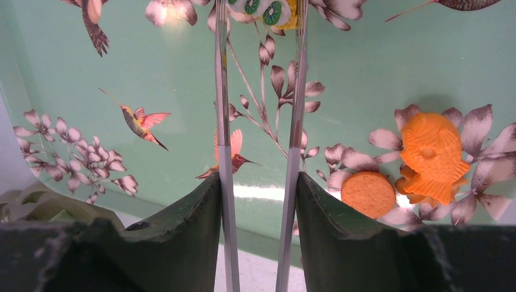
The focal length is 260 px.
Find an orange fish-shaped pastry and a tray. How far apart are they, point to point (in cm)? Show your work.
Orange fish-shaped pastry: at (431, 154), depth ≈ 17.0 cm
Tray: at (427, 62), depth ≈ 16.7 cm
Difference in the image plane ≈ 6.0 cm
Depth difference = 17.0 - 16.7 = 0.3 cm
Distance = sqrt(difference in the image plane^2 + depth difference^2) = sqrt(6.0^2 + 0.3^2) = 6.0 cm
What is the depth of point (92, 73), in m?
0.24
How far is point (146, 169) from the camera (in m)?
0.27
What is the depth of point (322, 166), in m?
0.22
